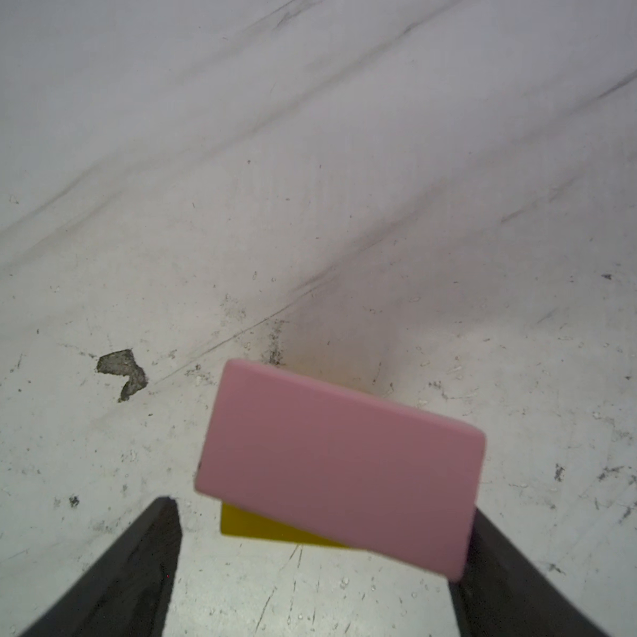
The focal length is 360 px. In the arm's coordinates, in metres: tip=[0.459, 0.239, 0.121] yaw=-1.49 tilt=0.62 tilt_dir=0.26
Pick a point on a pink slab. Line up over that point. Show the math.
Pink slab: at (339, 468)
Where the gripper would land: (300, 512)
Gap right in the picture ≈ 0.011 m
Gap up in the picture ≈ 0.015 m
Picture right, in the arm's axes = (cos(yaw), sin(yaw)) = (cos(-1.49), sin(-1.49)) = (0.081, -0.997)
Picture up, in the arm's axes = (-sin(yaw), cos(yaw)) = (0.997, 0.081)
Move = gap right × picture right + gap up × picture up = 0.011 × (0.081, -0.997) + 0.015 × (0.997, 0.081) = (0.016, -0.010) m
New position = tip + move = (0.459, 0.239) + (0.016, -0.010) = (0.475, 0.229) m
Length of the move = √(0.016² + (-0.010)²) = 0.019 m
Lined up before moving (within 0.02 m)? 0.019 < 0.02, so yes
